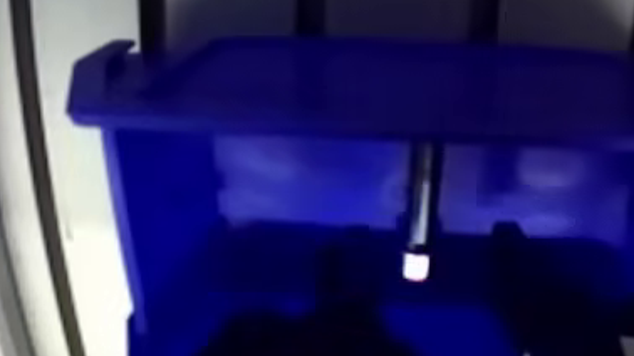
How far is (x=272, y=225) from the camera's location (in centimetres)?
21.3

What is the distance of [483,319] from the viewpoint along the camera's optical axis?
0.653 ft

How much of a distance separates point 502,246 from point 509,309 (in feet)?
0.06

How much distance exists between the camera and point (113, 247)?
230mm

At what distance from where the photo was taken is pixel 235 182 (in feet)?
0.68

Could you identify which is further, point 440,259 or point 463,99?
point 440,259

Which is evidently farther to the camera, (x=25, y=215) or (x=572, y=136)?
(x=25, y=215)

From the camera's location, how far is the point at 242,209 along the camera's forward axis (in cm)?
21.2

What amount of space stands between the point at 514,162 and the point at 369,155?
0.147ft

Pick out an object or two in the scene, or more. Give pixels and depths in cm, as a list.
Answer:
- thin metal bolt (420, 207): 19.4 cm

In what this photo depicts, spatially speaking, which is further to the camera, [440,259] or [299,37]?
[440,259]

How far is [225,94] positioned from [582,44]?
107 millimetres

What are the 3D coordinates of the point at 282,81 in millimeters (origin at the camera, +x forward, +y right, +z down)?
(142, -8, -21)

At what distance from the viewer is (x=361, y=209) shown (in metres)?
0.20

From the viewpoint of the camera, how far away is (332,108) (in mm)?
125

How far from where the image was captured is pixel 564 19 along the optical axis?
0.567ft

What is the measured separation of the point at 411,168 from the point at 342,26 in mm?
47

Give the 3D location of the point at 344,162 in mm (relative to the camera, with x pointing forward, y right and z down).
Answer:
(199, 9, -5)
